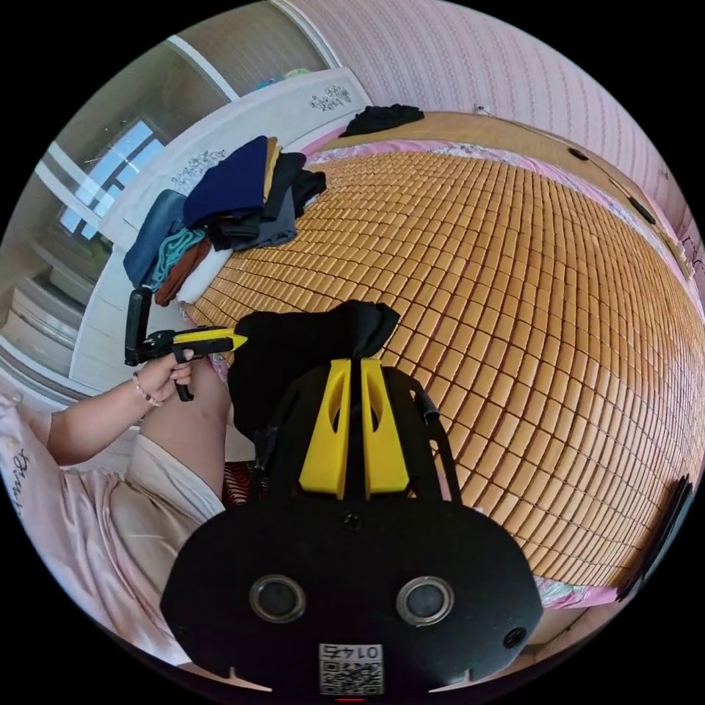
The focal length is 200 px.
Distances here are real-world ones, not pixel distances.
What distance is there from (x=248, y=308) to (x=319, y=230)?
236 millimetres

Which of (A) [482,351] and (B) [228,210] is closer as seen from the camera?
(A) [482,351]

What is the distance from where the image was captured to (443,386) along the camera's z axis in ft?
0.729

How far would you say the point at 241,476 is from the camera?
0.392 meters

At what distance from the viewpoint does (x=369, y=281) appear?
30.7cm

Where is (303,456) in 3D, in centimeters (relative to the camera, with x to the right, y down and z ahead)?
(-1.7, 3.4, 6.6)

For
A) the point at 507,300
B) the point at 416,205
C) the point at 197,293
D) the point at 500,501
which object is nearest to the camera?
the point at 500,501

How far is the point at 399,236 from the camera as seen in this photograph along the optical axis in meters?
0.322

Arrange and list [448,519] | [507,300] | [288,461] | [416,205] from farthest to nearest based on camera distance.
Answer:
[416,205] → [507,300] → [288,461] → [448,519]

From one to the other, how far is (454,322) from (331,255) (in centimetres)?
25.5

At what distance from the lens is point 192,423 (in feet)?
1.092

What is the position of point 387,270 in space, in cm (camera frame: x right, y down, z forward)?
(5.4, -14.1, 30.4)

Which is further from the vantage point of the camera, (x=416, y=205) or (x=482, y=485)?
(x=416, y=205)

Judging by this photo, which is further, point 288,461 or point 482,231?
point 482,231

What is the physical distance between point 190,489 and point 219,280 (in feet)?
1.794

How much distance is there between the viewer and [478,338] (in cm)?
22.4

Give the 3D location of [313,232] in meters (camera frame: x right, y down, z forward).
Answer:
(-0.092, -0.294, 0.416)

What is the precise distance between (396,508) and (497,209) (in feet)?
1.578

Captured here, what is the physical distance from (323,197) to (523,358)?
607 millimetres

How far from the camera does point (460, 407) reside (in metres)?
0.208

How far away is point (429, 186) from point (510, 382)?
17.73 inches

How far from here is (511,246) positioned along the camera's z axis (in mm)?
241

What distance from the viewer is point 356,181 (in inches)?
17.75
